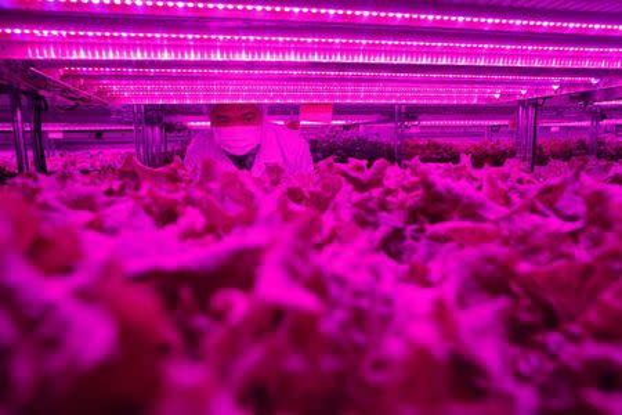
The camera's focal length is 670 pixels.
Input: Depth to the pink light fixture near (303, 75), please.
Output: Estimated at 2453 millimeters.
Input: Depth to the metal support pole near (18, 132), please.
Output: Estimated at 2419 millimeters.
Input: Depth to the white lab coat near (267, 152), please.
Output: Estimated at 2824 millimeters.
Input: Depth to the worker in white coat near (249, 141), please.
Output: Estimated at 2732 millimeters.
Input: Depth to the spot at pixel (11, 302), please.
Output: Estimated at 990 millimeters.
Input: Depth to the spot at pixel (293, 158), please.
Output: Estimated at 2877 millimeters.
